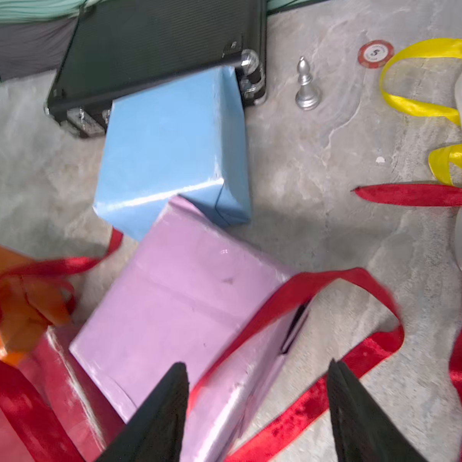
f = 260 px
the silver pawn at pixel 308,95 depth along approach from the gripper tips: 27.9 centimetres
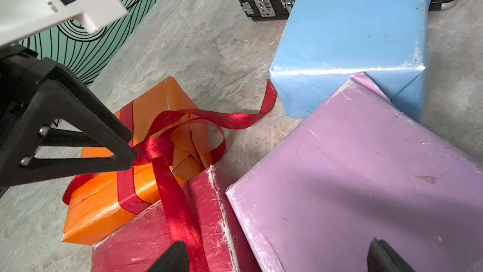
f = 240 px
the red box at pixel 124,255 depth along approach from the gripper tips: 6.5 centimetres
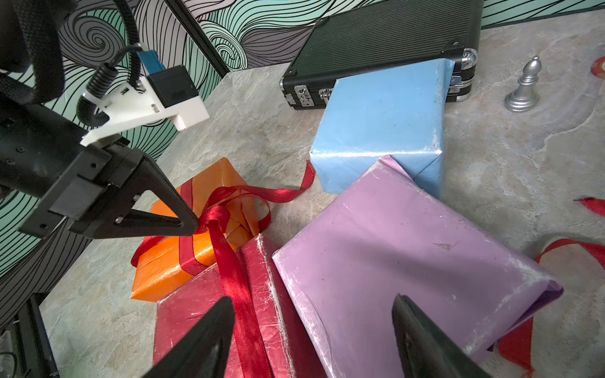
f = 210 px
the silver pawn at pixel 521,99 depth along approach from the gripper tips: 20.9 centimetres
